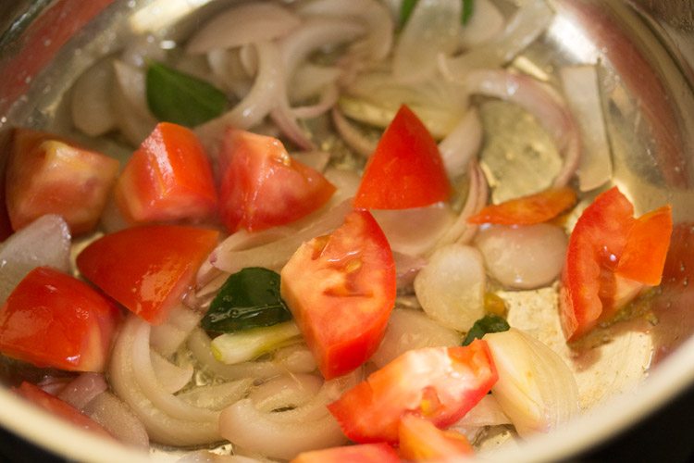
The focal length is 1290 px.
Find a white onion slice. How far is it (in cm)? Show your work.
Location: (588, 125)
Edge pixels: (578, 66), (598, 186)
Span in pixels = √((598 - 578)² + (186 - 66)²) = 122 px
Physical span ≈ 3.6 cm
Distance = focal length × physical span / span in pixels = 1290 × 3.6 / 122 = 38.1 cm
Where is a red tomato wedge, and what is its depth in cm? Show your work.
Location: (341, 292)
Edge pixels: (330, 377), (354, 210)
Span in pixels = √((354 - 330)² + (377 - 210)²) = 169 px
Physical span ≈ 4.2 cm
Distance = focal length × physical span / span in pixels = 1290 × 4.2 / 169 = 32.1 cm
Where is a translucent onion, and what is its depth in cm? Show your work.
Location: (531, 382)
Edge pixels: (501, 332), (557, 425)
Span in pixels = √((557 - 501)² + (425 - 332)²) = 109 px
Physical span ≈ 2.7 cm
Distance = focal length × physical span / span in pixels = 1290 × 2.7 / 109 = 32.0 cm
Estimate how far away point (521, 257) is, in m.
0.355
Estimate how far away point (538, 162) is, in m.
0.381
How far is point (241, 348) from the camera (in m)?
0.334
